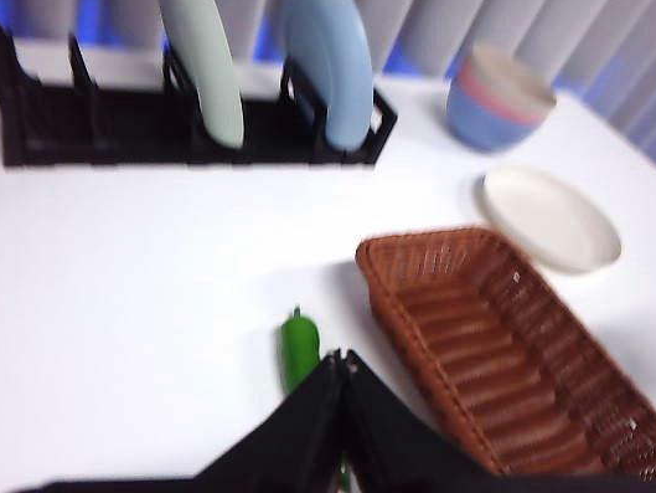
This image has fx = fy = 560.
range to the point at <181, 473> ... 37.0 centimetres.
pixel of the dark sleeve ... No dark sleeve visible.
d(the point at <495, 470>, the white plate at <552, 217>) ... 47.1 centimetres.
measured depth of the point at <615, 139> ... 106.3 centimetres.
